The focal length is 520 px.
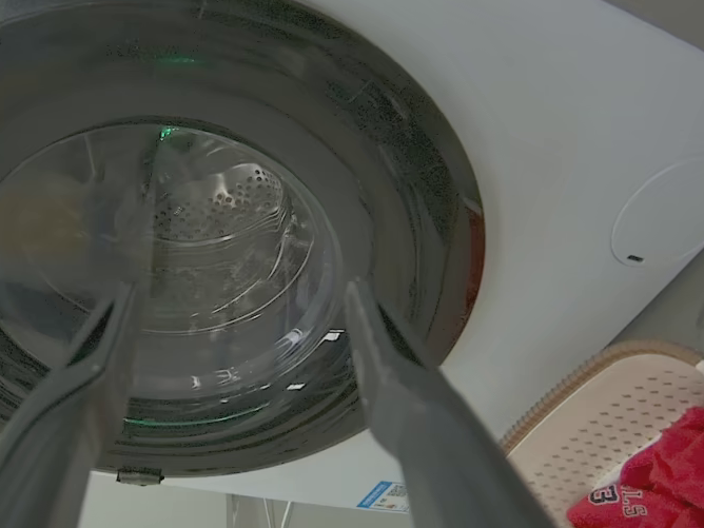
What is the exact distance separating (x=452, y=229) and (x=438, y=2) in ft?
0.499

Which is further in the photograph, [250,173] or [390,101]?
[250,173]

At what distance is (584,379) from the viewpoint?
18.84 inches

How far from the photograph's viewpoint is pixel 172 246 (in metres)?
0.462

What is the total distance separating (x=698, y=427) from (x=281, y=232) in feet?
1.221

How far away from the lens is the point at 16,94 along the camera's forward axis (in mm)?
275

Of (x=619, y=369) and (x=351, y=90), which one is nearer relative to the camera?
(x=351, y=90)

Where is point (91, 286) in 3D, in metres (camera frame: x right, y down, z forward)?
(-0.243, 0.020, 0.451)

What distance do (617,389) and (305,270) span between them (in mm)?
277

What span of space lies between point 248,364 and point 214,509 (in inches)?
40.57

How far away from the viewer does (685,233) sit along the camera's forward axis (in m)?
0.532

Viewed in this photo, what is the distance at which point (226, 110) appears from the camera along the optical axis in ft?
1.054

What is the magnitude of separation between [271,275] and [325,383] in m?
0.115

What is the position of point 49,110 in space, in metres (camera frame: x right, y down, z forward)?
(-0.184, -0.096, 0.290)

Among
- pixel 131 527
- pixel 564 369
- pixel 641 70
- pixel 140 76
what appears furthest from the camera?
pixel 131 527

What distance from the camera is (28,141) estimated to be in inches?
11.91

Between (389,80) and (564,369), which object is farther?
(564,369)

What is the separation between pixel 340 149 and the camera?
0.353 meters

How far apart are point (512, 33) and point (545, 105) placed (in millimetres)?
64

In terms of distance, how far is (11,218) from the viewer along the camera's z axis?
1.177 feet

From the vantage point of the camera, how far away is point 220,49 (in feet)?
0.945

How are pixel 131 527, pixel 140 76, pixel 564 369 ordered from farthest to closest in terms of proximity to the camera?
pixel 131 527
pixel 564 369
pixel 140 76

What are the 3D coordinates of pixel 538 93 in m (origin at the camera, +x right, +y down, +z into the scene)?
(0.127, -0.121, 0.402)
